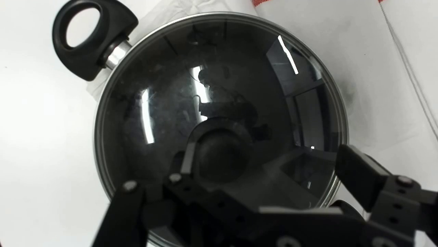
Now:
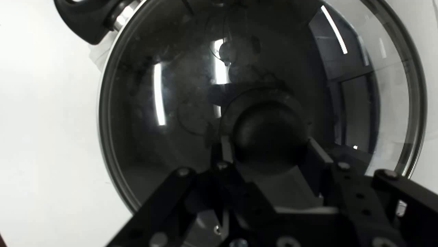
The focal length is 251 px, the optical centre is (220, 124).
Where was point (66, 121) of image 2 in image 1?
[67, 150]
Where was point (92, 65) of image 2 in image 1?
[89, 96]
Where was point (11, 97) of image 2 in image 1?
[17, 132]
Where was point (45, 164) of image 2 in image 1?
[49, 192]
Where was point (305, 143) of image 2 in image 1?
moved
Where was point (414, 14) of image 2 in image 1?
[371, 30]
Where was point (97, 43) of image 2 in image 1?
[92, 79]
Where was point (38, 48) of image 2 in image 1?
[40, 86]
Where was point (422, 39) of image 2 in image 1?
[381, 52]
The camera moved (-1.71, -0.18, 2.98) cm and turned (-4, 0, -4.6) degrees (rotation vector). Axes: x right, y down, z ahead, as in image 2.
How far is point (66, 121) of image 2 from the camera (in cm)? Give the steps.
Same point in image 1: (67, 150)
Lens distortion: small
Without the rotation = (67, 150) rotated by (4, 0, 4.6) degrees = (67, 120)
Parallax in x = 67 - 66 = 1 px, too small to triangulate
Estimated depth ~ 32.1 cm
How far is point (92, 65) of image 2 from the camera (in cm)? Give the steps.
Same point in image 1: (89, 96)
Lens distortion: small
Without the rotation = (89, 96) rotated by (4, 0, 4.6) degrees = (91, 68)
Parallax in y = 68 - 65 = 3 px, too small to triangulate
Estimated depth ~ 30.6 cm
